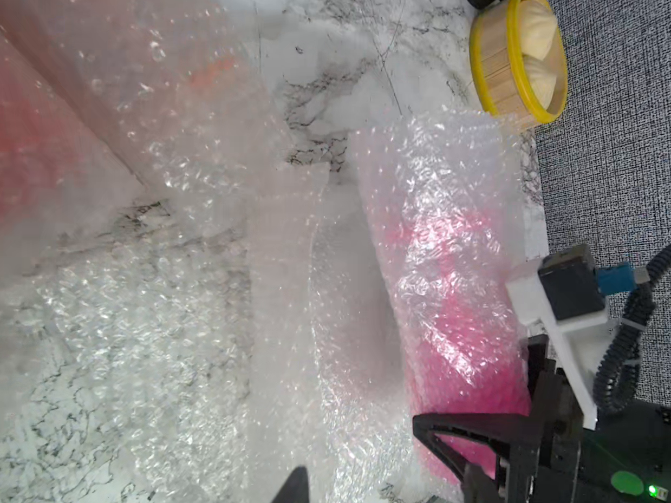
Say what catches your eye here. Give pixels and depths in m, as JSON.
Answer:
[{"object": "bubble wrap", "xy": [163, 339], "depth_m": 0.235}]

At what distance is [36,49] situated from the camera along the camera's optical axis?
15.9 centimetres

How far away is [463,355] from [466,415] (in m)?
0.033

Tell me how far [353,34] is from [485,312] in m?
0.279

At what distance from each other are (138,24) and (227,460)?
0.237 m

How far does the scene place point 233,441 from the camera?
25.3 centimetres

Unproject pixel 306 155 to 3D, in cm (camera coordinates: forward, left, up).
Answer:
(30.9, 2.1, 7.3)

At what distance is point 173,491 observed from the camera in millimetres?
229

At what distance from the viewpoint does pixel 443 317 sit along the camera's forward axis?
0.647 feet

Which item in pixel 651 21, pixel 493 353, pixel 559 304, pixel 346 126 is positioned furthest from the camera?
pixel 651 21

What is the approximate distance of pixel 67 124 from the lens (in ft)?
0.520

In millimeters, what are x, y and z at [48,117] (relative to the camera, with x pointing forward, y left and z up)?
(154, 106, 46)

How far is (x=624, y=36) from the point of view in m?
0.526

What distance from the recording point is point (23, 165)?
5.99 inches

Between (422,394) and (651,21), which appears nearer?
(422,394)

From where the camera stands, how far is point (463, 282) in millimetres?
194

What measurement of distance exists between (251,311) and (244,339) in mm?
19

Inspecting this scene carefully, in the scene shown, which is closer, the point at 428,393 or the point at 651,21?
the point at 428,393
